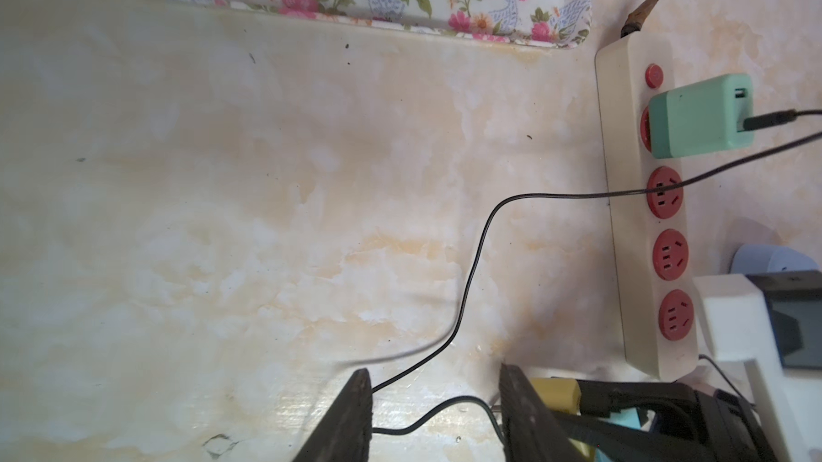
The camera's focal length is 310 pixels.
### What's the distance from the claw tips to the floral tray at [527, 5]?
239 millimeters

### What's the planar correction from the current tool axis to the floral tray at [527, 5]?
Right: 69 millimeters, up: 116 millimeters

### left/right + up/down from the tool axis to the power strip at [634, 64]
Right: 146 millimeters, up: 81 millimeters

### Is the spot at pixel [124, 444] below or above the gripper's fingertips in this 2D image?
Below

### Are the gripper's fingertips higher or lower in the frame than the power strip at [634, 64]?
Lower

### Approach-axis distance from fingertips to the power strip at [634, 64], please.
181 millimeters

